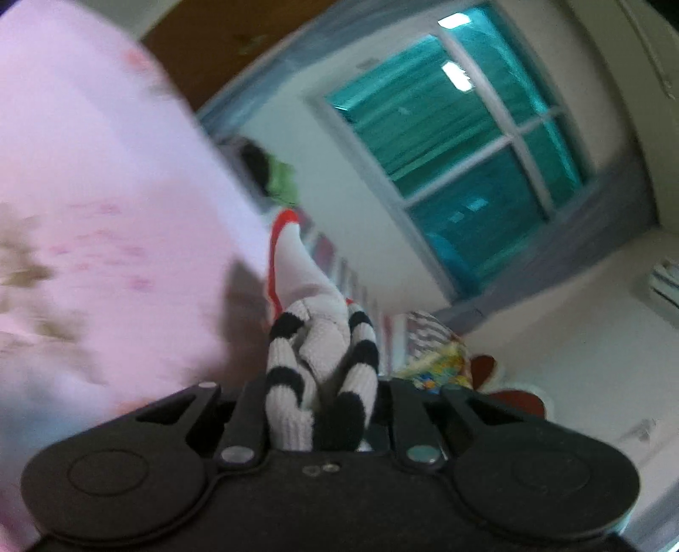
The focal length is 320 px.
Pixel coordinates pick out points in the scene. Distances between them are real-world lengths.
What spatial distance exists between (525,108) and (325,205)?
1.39 meters

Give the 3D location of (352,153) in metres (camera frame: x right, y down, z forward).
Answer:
(0.099, -0.717, 1.551)

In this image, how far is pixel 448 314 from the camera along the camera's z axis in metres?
1.83

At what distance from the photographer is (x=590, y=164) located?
141.6 centimetres

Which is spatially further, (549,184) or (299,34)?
(549,184)

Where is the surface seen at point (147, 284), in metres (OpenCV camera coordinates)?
(-0.111, -0.003, 0.164)

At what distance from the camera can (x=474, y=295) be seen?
178.6 centimetres

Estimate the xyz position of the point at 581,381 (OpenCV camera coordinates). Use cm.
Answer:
(131.8, 49.0, 123.2)

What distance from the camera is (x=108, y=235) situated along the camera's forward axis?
5.91 inches

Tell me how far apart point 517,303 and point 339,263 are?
1182 millimetres

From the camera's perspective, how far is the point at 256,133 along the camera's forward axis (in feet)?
4.84

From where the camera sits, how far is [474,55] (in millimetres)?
1315

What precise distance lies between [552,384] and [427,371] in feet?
2.62

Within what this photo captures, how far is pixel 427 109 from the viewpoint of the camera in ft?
4.88

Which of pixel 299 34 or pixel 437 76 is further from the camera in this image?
pixel 437 76

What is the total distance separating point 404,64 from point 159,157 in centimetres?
169.4

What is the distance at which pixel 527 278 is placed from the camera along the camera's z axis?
1.67m

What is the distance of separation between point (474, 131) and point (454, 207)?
476 millimetres

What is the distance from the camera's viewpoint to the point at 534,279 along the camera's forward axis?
1671mm

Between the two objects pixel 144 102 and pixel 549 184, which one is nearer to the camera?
pixel 144 102

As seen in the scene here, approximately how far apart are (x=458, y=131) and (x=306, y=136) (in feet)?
2.82

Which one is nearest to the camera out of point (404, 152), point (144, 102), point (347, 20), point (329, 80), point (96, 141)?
point (96, 141)

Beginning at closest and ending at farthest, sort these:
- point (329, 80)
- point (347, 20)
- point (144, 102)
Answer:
point (144, 102), point (347, 20), point (329, 80)
